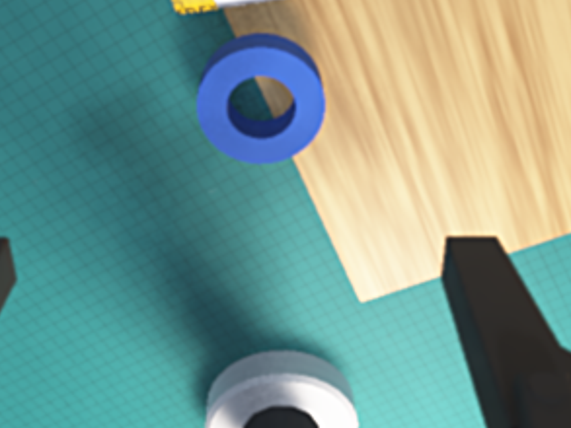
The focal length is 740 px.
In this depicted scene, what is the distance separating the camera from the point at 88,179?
376mm

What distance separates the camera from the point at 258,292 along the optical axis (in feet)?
1.378

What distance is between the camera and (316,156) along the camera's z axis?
14.60 inches

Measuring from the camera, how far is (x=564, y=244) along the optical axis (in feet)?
1.333

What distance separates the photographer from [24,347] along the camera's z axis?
1.437 feet

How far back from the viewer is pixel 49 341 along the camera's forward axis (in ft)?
1.431
